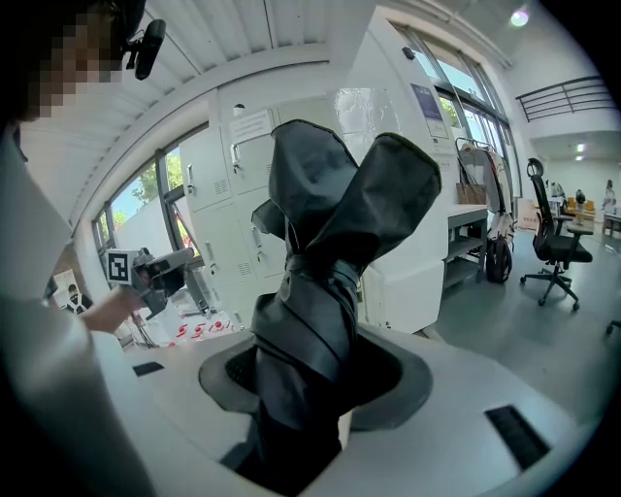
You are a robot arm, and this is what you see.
(1) Tell me the distance from the viewpoint to the surface at (268, 175).
Solution: 676 millimeters
(2) Check whether the distance from the camera to the surface at (390, 124) exceeds 1300 millimeters. (Y/N)
Solution: N
(3) the surface at (265, 199) further than 500 millimeters from cam
(Y/N)
Solution: Y
(4) What distance is the surface at (230, 133) from the camera at?
Solution: 610 millimeters
(5) how far away is the surface at (231, 158) from the camera in this shot
Solution: 644 millimeters
